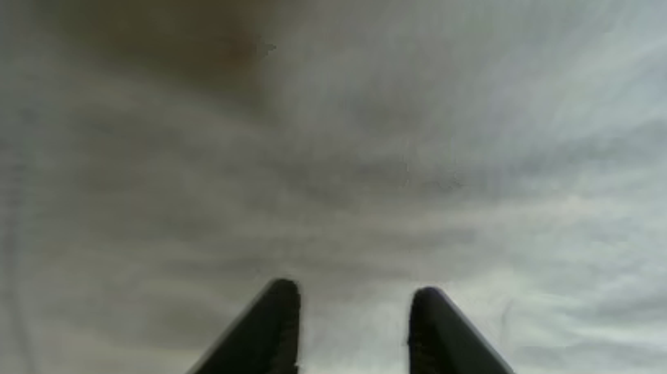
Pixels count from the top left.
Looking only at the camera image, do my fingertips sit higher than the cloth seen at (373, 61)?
no
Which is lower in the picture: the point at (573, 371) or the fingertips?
the point at (573, 371)
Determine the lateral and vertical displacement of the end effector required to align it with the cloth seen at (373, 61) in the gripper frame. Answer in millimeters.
right by 4 millimeters, then up by 32 millimeters
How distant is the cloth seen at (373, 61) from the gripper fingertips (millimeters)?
51 millimeters
